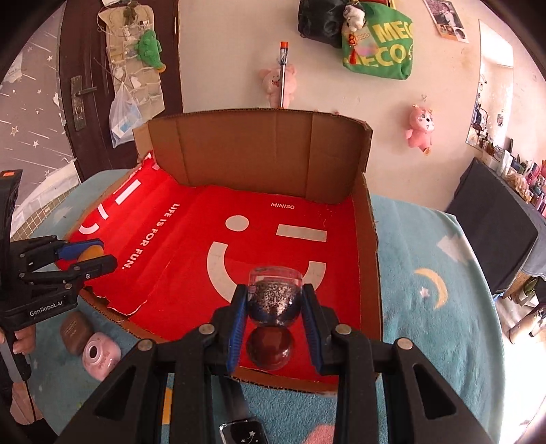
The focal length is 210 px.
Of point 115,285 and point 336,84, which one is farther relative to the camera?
point 336,84

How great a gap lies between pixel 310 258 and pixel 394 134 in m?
1.032

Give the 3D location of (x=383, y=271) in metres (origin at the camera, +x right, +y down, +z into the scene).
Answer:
(0.135, 0.042, 0.229)

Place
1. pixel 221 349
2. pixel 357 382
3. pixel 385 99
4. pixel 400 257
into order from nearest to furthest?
pixel 357 382 → pixel 221 349 → pixel 400 257 → pixel 385 99

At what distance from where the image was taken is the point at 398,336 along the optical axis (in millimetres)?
167

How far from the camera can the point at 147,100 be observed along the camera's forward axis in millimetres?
781

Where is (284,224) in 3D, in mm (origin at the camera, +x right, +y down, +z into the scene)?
(14, -16, 283)

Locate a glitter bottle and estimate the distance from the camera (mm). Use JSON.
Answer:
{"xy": [275, 297], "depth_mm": 104}

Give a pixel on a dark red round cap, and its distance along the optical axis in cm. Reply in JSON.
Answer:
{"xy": [270, 348], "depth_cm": 9.0}

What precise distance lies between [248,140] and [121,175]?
401 millimetres

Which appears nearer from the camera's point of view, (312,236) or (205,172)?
(312,236)

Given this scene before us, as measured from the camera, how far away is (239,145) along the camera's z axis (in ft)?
0.935

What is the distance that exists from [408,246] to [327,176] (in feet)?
0.521

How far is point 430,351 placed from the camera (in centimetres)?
14.8

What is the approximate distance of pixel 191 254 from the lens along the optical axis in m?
0.239

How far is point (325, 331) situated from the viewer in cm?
7.5

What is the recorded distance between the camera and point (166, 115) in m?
1.002

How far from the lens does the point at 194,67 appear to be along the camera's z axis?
89.8 cm

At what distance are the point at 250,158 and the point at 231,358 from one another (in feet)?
0.925

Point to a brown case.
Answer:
(76, 331)

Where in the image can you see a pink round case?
(100, 355)
